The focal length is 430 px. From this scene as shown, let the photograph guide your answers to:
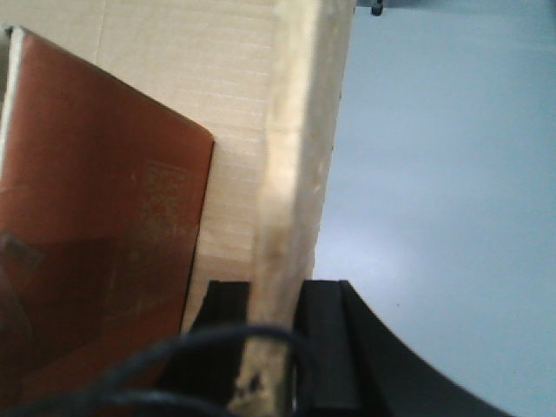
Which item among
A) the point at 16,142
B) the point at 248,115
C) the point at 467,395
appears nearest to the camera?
the point at 467,395

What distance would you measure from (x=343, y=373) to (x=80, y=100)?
0.383 feet

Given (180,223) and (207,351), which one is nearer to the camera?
(207,351)

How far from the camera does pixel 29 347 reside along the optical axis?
0.133 m

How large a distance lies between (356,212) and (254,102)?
908 millimetres

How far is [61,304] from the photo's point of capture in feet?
0.475

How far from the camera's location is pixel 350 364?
0.275 ft

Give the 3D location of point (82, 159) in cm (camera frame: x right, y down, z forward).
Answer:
(-6.7, -1.2, 14.7)

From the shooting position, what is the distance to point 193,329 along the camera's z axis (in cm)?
9.2

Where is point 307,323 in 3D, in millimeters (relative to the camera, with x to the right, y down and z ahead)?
(6, 28, 95)

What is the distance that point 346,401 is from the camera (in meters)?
0.075

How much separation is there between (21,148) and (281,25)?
0.085 meters

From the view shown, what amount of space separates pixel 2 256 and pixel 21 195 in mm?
22

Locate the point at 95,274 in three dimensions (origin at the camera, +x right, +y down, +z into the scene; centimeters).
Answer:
(-6.9, 3.0, 16.4)

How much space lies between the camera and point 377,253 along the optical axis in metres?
1.175

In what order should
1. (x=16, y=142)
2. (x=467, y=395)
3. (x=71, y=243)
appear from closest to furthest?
(x=467, y=395)
(x=16, y=142)
(x=71, y=243)

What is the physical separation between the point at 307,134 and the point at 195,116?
0.618 feet

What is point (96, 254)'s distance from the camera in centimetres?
16.2

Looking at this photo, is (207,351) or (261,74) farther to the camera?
(261,74)

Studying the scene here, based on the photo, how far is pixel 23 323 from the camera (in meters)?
0.129

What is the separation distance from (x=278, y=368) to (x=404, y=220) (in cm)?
113.6

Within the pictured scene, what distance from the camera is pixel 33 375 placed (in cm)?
13.6

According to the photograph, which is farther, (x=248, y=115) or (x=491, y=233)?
(x=491, y=233)
